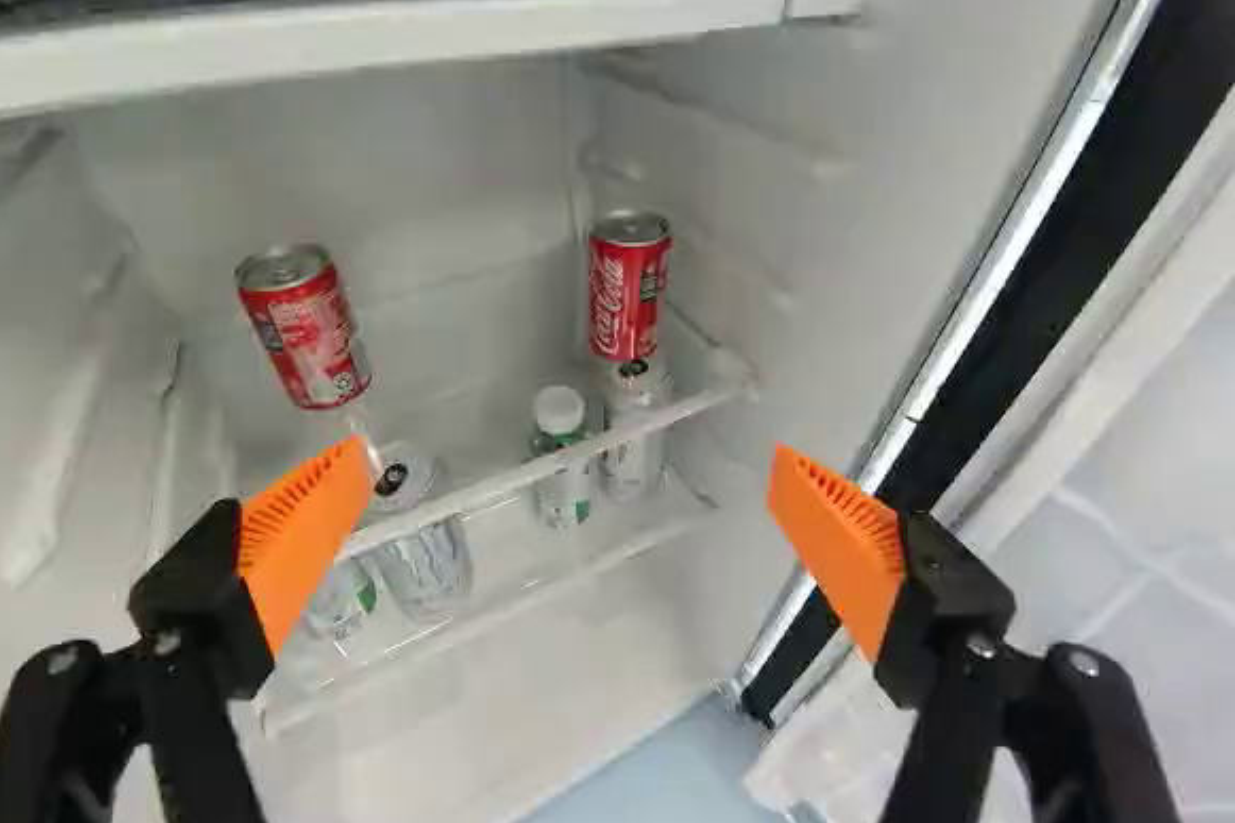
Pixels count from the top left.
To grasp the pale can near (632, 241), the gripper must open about 5.4 centimeters.
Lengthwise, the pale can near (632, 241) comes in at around 11.0 centimeters.
